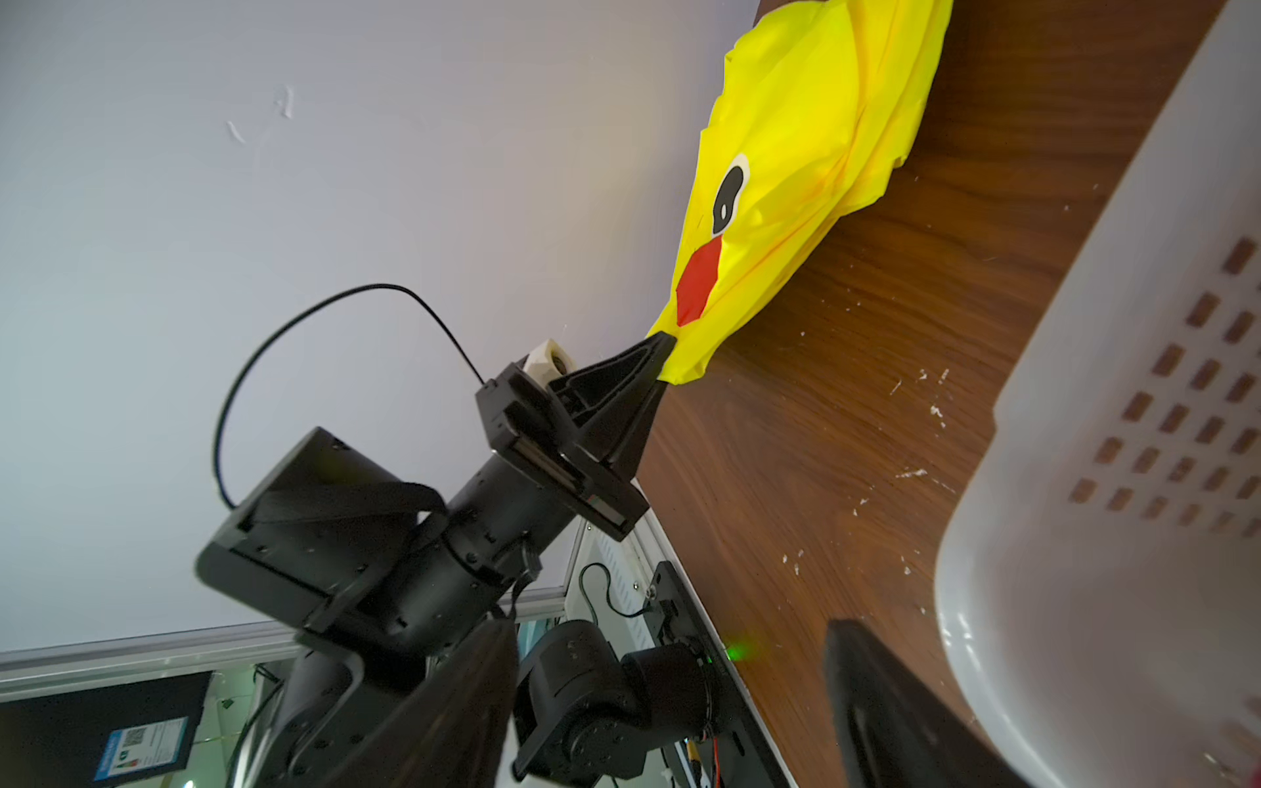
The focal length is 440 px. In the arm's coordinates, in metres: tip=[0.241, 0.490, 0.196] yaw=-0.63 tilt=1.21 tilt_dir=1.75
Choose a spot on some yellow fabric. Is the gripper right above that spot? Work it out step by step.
Yellow fabric: at (829, 72)
Going straight down, the gripper lands at: (1054, 592)
Gap right in the image ≈ -0.028 m
Gap up in the image ≈ 0.232 m
Image right, in the arm's axes = (cos(yaw), sin(yaw)) = (cos(-0.63), sin(-0.63)) = (0.808, -0.589)
Image up, in the arm's axes = (-sin(yaw), cos(yaw)) = (0.589, 0.808)
Move = gap right × image right + gap up × image up = -0.028 × (0.808, -0.589) + 0.232 × (0.589, 0.808) = (0.114, 0.204) m
Goal = tip + move = (0.241, 0.490) + (0.114, 0.204) = (0.355, 0.694) m
Length of the move = √(0.114² + 0.204²) = 0.234 m
Lined up (within 0.02 m)? 0.234 ≥ 0.02, so no
